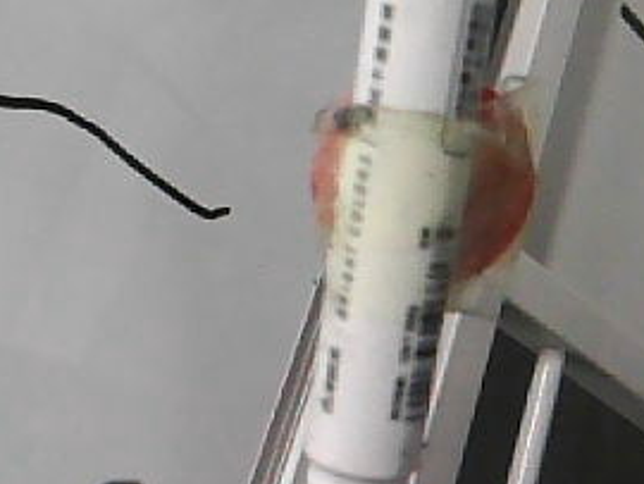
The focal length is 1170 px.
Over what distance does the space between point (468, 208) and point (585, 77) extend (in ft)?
1.080

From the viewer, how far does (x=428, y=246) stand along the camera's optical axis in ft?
0.429

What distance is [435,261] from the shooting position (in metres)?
0.132

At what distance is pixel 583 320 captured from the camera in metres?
0.417

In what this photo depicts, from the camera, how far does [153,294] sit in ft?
1.152

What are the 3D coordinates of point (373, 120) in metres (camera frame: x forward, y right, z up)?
(0.128, 0.006, 0.013)

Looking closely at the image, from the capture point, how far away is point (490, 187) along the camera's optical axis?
139 mm

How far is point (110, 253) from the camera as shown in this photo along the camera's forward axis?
1.106 ft

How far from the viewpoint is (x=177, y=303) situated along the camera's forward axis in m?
0.361

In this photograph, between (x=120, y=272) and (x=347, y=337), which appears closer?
(x=347, y=337)

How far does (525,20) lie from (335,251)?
1.009 ft

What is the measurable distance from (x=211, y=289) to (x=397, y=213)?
25.4cm

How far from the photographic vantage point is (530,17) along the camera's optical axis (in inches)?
16.55

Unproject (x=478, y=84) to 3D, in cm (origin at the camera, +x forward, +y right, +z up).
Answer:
(13.1, 1.7, 1.8)

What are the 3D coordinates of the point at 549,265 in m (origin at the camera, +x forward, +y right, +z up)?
(0.417, 0.081, -0.008)

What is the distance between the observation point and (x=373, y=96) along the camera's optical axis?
12.8 centimetres

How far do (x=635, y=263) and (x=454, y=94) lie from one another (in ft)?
1.144

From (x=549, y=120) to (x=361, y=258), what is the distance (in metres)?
0.302

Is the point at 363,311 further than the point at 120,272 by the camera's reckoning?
No

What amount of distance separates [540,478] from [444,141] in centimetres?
29.6
